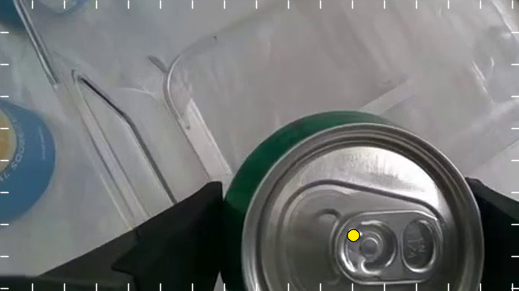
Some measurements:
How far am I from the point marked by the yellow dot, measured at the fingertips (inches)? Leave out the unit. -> 1.3
